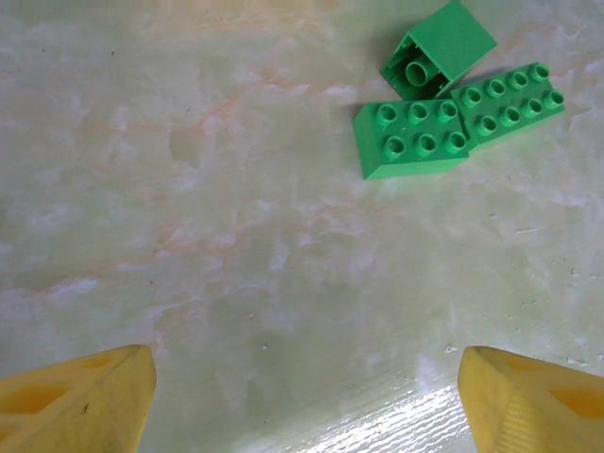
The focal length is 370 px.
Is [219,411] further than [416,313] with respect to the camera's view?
No

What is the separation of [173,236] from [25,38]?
11.2 cm

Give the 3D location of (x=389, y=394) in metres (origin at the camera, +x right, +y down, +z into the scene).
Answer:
(0.038, 0.074, 0.162)

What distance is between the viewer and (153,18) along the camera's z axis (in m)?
0.18

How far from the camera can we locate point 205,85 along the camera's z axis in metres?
0.18

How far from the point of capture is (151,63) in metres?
0.17

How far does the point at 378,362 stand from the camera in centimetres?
16.4

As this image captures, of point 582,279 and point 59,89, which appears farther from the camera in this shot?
point 582,279

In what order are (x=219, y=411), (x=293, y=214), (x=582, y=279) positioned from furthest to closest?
1. (x=582, y=279)
2. (x=293, y=214)
3. (x=219, y=411)

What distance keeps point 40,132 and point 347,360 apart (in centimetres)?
16.4

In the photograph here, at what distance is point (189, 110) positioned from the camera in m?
0.17

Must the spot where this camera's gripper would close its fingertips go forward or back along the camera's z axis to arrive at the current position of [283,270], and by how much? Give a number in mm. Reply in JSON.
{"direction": "forward", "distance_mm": 70}

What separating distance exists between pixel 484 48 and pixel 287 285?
14.9 cm

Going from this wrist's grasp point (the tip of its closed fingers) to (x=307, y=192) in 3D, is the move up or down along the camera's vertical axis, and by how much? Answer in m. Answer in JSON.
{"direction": "up", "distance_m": 0.045}

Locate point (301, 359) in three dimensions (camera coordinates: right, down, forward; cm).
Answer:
(0.0, 5.7, 15.8)

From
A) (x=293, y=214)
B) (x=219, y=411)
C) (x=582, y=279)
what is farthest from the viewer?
(x=582, y=279)

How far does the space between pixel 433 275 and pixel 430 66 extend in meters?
0.10

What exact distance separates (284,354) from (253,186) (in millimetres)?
75

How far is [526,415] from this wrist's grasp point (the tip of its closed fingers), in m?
0.05

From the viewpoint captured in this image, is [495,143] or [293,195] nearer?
[293,195]

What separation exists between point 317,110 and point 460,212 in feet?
0.29

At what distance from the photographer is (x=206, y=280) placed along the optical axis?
15.7 cm

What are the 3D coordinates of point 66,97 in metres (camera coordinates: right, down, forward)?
(-0.104, -0.057, 0.162)

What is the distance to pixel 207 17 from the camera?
18.6 cm

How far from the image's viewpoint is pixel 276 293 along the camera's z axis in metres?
0.16

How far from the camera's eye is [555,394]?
0.07 metres

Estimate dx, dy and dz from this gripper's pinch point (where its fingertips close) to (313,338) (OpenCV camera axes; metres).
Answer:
(0.004, 0.019, 0.066)
